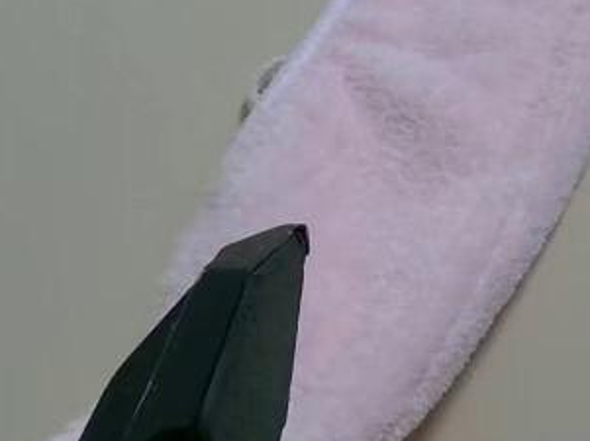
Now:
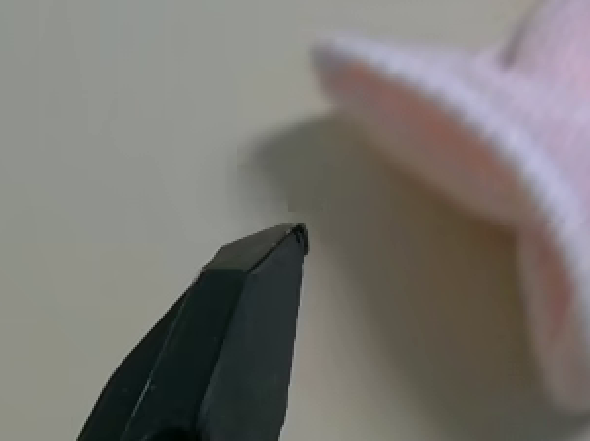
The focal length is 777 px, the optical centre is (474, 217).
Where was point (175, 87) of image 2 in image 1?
[45, 281]
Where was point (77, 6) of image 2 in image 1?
out of view
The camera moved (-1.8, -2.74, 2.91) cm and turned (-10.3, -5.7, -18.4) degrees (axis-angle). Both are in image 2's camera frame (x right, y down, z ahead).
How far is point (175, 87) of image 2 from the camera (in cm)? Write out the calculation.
In image 1: (45, 281)
Lens distortion: small
Without the rotation = (45, 281) rotated by (10.3, 5.7, 18.4) degrees = (157, 21)
Parallax in y = 21 - 87 = -66 px
Pixels from centre = 21 - 217 = -196 px
Depth = (focal length · move down - pixels from centre · move ahead) / parallax = (777 · (-2.74) - (-196) · 2.91) / (-66) = (-2128.98 - (-570.36)) / (-66) = -1558.62 / (-66) = 23.6 cm
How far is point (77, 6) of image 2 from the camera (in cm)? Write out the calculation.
In image 1: out of view, so can't triangulate
Depth by eye ≈ 25.3 cm
